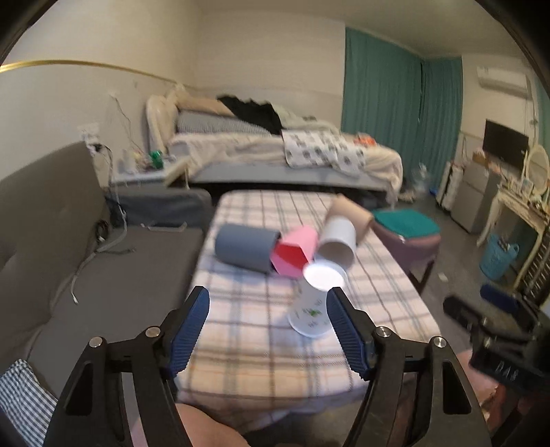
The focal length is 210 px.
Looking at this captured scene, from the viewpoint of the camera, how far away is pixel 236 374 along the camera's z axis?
201 millimetres

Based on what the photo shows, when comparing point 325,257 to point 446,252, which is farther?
point 446,252

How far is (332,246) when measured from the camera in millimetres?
337

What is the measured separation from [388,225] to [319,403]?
1.966 ft

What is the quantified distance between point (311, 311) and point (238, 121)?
166.8 cm

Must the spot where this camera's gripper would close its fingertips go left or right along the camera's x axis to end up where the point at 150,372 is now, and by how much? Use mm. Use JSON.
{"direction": "left", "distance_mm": 38}

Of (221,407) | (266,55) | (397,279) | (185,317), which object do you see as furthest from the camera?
(266,55)

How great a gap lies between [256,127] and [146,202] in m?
1.101

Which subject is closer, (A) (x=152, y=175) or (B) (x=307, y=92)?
(A) (x=152, y=175)

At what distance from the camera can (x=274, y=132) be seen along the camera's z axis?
1561mm

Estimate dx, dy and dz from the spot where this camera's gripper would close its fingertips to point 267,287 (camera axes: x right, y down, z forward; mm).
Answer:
(1, 46, 194)

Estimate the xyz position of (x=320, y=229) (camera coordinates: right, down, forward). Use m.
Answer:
(0.127, -0.015, 0.492)

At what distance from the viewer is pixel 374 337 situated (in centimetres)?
6.8

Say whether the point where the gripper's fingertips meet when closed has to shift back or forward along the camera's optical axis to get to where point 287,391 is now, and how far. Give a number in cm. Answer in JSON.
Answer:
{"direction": "forward", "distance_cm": 5.4}

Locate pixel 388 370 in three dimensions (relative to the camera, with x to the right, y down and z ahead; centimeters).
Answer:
(3.9, 4.3, 4.9)

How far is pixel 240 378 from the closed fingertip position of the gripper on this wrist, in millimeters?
144

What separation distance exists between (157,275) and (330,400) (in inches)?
23.57

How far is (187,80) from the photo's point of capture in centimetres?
190.2

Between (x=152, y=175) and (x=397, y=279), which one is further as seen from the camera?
(x=152, y=175)

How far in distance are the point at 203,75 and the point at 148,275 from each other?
2.860m

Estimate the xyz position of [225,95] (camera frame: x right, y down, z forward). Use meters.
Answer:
(-0.380, -1.280, 1.604)

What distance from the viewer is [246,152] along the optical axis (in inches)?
58.05

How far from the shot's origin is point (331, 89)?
2.412 meters

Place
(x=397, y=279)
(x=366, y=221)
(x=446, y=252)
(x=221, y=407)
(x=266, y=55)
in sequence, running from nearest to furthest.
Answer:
(x=221, y=407) < (x=397, y=279) < (x=366, y=221) < (x=446, y=252) < (x=266, y=55)

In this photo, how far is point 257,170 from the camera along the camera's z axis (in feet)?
4.940

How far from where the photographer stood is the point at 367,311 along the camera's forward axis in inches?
11.06

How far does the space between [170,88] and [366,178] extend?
200.2 centimetres
